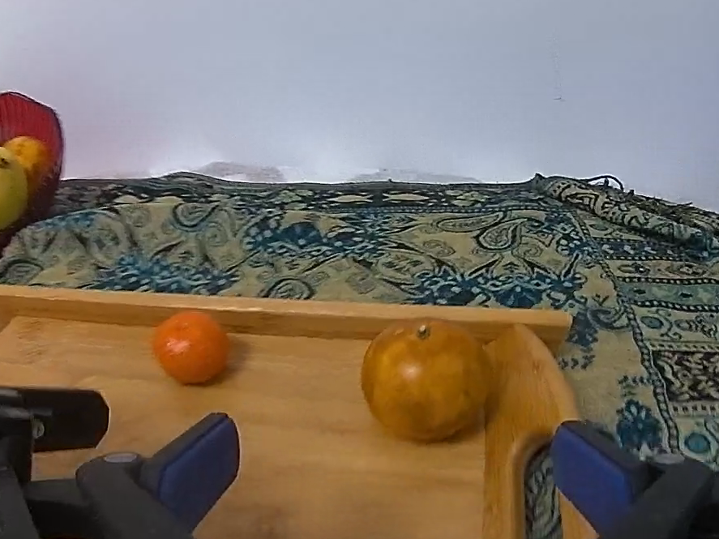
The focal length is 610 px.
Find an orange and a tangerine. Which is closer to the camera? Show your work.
Orange: pixel (426, 382), depth ≈ 23.2 cm
Tangerine: pixel (191, 346), depth ≈ 27.5 cm
Compare the depths: 23.2 < 27.5
Closer to the camera: orange
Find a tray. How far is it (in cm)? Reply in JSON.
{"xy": [323, 492], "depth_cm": 23.1}
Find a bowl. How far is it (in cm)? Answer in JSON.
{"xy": [24, 127], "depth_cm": 51.2}
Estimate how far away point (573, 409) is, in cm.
22.7
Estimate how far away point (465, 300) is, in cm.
36.0
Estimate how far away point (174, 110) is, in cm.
61.8
